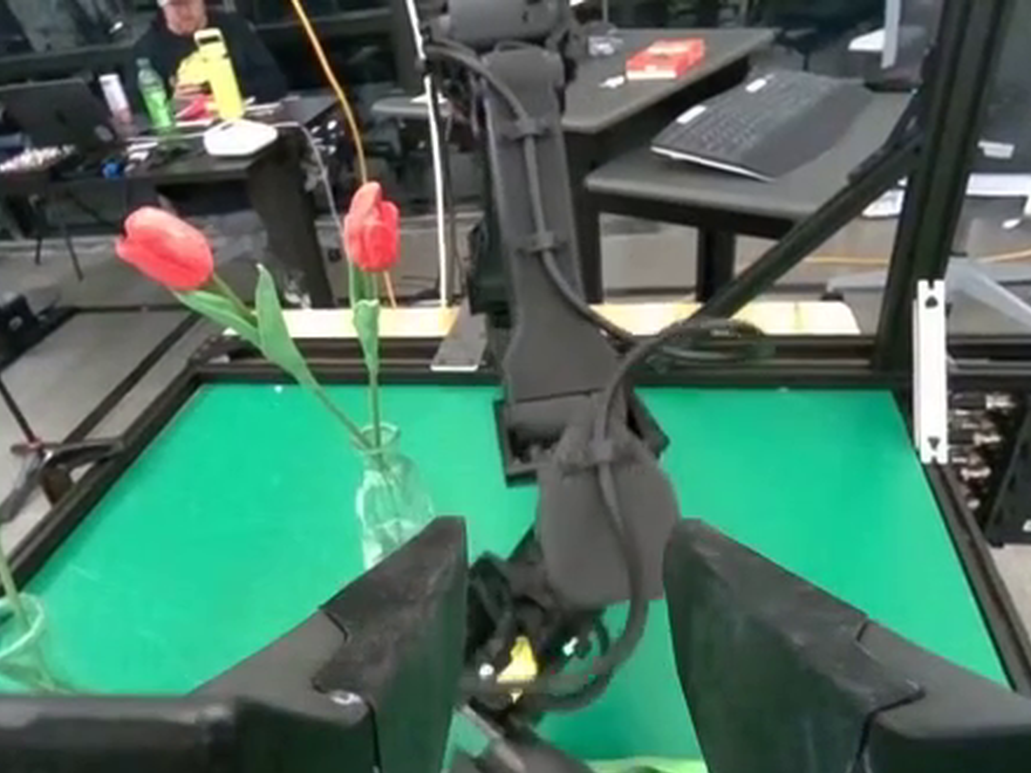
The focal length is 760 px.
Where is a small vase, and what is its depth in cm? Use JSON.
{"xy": [394, 507], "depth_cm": 56.7}
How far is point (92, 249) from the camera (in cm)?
380.8
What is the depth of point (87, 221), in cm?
377.2
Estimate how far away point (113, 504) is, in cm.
70.3
